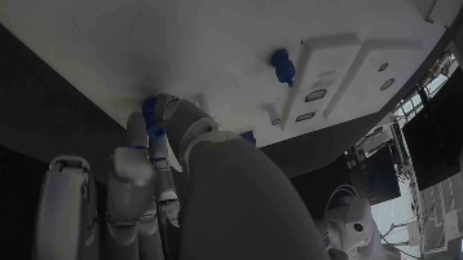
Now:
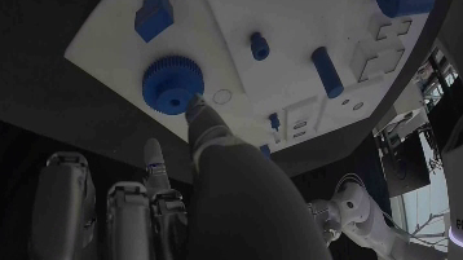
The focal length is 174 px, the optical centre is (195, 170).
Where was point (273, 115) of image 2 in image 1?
[281, 53]
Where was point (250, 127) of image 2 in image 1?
[229, 78]
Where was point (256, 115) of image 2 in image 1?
[248, 43]
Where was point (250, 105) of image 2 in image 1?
out of view
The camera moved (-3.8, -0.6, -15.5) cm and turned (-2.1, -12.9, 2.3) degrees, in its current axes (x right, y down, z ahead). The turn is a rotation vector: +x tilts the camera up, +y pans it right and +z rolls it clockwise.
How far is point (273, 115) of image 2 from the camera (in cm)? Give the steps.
Same point in image 1: (281, 53)
Lens distortion: too large to triangulate
Depth by eye ≈ 24.0 cm
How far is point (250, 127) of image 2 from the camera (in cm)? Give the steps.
Same point in image 1: (229, 78)
Lens distortion: too large to triangulate
Depth by eye ≈ 26.8 cm
